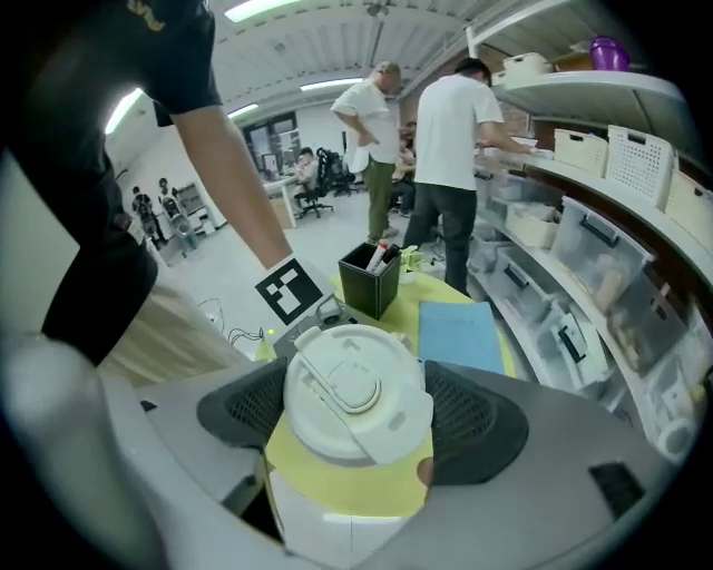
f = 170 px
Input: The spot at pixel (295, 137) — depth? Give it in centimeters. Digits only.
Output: 380.0
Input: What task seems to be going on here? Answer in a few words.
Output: Gripping a white lidded container
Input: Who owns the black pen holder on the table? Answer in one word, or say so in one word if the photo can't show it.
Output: Unknown
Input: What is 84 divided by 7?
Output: 84 divided by 7 is 12.
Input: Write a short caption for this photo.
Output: Gripper at work in a busy workshop
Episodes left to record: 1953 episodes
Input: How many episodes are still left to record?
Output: There are 1953 episodes left to record.
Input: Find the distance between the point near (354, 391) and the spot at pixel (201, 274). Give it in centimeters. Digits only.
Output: 306.5
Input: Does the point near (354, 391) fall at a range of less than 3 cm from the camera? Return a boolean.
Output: false
